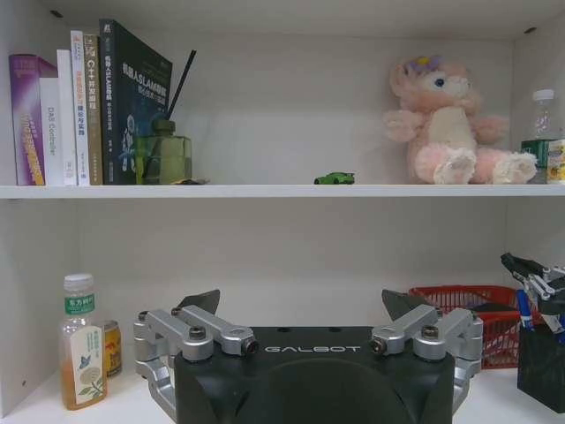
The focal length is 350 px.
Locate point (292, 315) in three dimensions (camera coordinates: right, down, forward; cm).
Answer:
(2.0, 22.4, 78.9)

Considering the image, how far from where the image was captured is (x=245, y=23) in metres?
0.686

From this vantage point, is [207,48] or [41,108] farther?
[207,48]

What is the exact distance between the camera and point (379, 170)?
0.781 meters

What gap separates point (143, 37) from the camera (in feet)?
2.349

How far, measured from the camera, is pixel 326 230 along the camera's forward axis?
0.781m

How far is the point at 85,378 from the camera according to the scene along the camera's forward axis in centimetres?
54.0

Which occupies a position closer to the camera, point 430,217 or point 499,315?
point 499,315

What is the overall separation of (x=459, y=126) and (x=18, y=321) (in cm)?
84.2

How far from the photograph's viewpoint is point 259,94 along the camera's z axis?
74.7 centimetres

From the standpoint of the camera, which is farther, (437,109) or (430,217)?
(430,217)

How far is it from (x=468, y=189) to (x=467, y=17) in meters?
0.375

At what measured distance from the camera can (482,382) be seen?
0.610 metres

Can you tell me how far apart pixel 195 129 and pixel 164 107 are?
75mm

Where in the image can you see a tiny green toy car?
(334, 178)

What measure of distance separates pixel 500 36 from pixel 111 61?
0.790 metres

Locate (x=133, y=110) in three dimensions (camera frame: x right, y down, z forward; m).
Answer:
(-0.262, -0.186, 0.603)

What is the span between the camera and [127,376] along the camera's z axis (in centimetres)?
63.6

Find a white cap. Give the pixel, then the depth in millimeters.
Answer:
(79, 282), 542 millimeters
